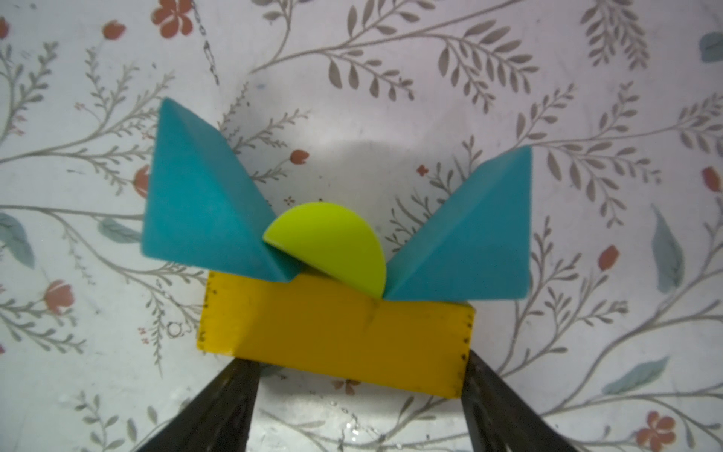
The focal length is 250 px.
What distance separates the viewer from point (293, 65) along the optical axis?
0.319 feet

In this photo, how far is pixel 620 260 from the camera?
0.329 ft

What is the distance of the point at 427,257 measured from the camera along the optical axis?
70mm

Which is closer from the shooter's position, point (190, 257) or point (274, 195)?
point (190, 257)

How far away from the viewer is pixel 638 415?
0.332 ft

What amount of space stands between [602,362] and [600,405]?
0.016 m

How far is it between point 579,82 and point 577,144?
0.074ft

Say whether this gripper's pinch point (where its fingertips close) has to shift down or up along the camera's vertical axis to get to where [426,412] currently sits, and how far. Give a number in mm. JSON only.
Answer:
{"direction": "down", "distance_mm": 20}

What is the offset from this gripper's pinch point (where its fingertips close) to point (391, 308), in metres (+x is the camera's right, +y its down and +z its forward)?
(0.010, -0.024, -0.012)

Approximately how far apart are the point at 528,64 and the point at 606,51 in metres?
0.032

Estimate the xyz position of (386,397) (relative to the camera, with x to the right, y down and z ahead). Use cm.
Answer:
(1.1, 6.4, 9.9)

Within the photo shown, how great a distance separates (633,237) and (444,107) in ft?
0.293

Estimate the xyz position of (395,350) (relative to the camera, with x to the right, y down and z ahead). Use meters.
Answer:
(0.012, 0.040, 0.084)

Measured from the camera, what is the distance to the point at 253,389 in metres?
0.092

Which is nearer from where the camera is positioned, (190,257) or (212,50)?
(190,257)

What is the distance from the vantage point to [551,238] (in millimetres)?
100

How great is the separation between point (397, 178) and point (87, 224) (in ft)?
0.397

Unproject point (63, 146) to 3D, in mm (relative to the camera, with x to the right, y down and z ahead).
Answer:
(-113, -27, 96)

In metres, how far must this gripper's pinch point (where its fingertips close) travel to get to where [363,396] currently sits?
0.014

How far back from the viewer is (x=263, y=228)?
0.077m

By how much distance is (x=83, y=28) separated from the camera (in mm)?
96

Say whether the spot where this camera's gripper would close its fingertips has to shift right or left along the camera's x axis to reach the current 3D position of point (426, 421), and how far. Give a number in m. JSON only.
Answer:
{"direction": "right", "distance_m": 0.026}

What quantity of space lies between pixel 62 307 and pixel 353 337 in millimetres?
113

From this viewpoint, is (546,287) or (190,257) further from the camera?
(546,287)

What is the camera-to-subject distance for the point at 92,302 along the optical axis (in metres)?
0.097
